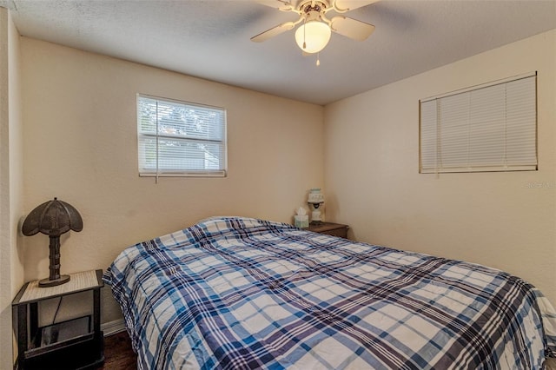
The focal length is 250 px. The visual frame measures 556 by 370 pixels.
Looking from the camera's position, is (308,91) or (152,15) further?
(308,91)

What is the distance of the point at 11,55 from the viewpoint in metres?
1.63

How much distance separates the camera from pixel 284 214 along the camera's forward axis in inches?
132

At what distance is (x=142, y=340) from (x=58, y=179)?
1556 millimetres

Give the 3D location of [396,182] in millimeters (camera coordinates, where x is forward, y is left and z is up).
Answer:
(2871, -1352, 25)

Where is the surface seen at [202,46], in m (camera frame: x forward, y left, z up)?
(2.04, 0.61, 1.13)

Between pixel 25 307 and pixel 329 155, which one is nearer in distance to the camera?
pixel 25 307

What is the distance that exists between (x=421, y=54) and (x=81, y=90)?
292 centimetres

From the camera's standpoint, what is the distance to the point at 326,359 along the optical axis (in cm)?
79

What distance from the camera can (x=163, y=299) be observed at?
127cm

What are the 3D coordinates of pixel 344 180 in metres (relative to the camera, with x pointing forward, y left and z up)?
(3.45, -0.91, 0.07)

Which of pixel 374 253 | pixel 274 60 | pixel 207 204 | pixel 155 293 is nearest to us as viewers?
pixel 155 293

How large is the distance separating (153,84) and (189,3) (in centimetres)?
111

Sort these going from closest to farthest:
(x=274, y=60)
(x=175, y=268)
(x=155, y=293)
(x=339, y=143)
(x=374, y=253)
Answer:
(x=155, y=293)
(x=175, y=268)
(x=374, y=253)
(x=274, y=60)
(x=339, y=143)

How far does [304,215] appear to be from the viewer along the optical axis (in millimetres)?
3299

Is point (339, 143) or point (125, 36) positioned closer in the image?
point (125, 36)

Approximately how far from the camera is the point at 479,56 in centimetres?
221

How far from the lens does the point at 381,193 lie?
3.01 meters

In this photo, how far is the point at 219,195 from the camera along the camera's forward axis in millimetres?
2814

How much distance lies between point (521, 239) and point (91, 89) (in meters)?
3.75

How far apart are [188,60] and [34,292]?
210cm

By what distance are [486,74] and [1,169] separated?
363 centimetres

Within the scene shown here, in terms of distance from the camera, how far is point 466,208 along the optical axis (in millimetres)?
2312
